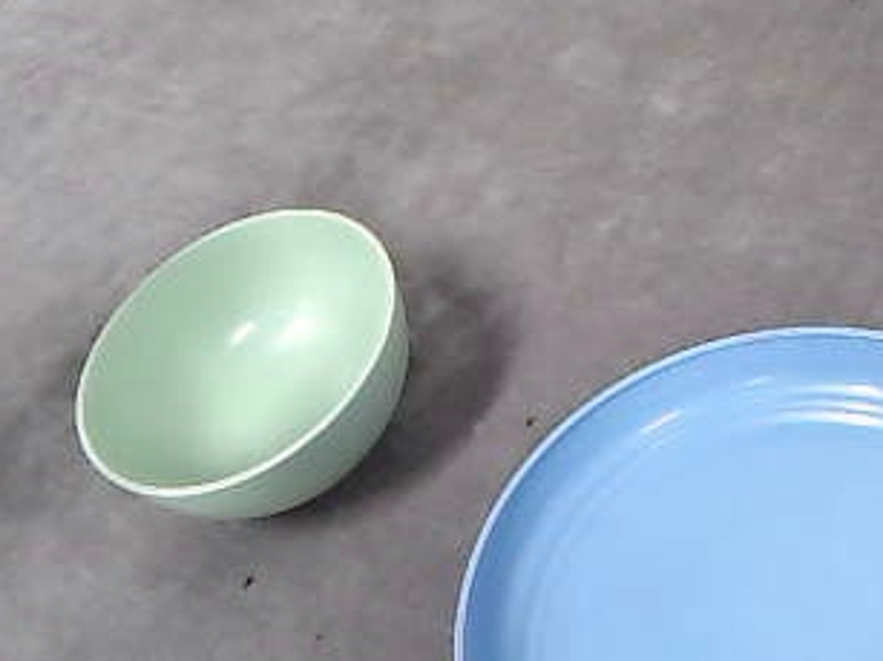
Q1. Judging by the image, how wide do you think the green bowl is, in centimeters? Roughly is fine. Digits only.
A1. 13

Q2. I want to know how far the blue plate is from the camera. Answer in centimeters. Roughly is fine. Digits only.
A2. 41

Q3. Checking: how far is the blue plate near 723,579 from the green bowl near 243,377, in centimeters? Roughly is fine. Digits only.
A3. 23

